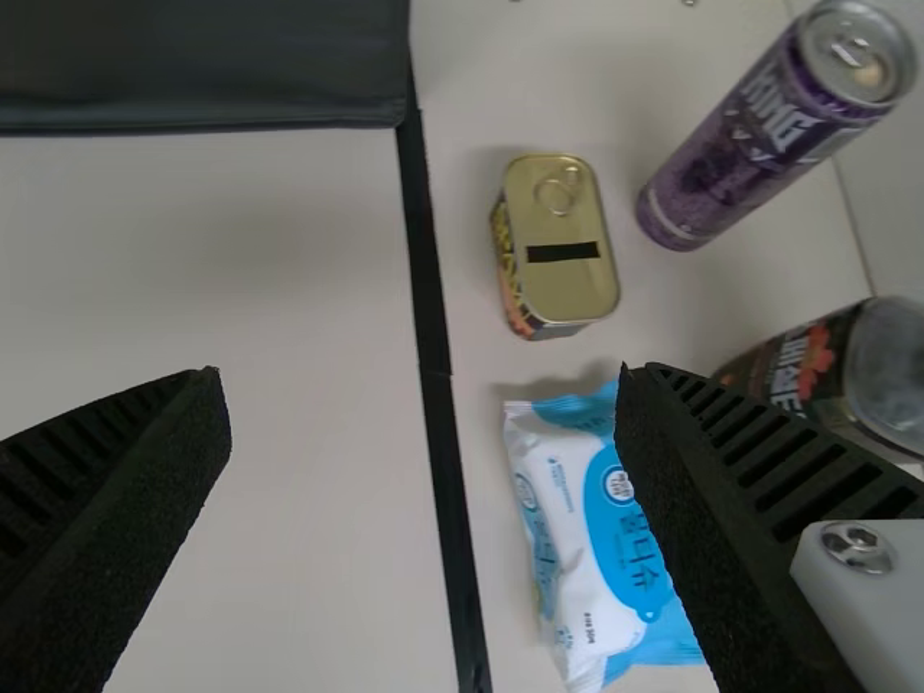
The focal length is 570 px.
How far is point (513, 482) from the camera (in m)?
0.33
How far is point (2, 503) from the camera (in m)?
0.07
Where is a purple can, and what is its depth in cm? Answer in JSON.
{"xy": [842, 65], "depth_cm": 24.0}
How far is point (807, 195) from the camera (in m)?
0.41
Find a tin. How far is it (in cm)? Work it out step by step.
Position in the image: (556, 267)
Opposite edges: (535, 155), (568, 336)
Span in the image = sqrt((568 - 535)^2 + (336 - 155)^2) = 184 px
True span ≈ 10.6 cm
Distance from the camera = focal length * true span / span in the image = 570 * 10.6 / 184 = 32.8 cm
